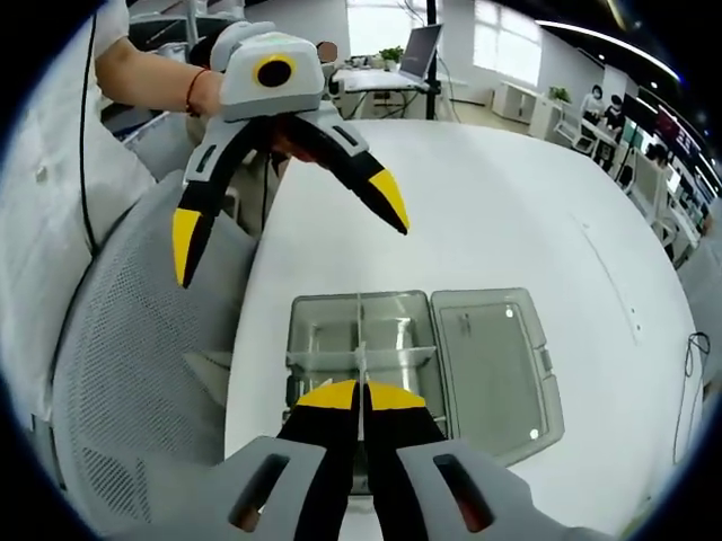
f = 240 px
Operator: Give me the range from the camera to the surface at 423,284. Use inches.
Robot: Around 10.2 in.
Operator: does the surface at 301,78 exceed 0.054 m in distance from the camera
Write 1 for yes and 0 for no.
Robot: 1
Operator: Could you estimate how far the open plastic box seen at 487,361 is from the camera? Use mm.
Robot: Around 180 mm.
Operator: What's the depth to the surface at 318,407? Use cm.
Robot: Around 7.9 cm.
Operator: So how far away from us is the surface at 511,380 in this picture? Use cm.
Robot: Around 16.9 cm.
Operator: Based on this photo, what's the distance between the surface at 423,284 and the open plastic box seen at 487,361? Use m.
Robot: Around 0.112 m.
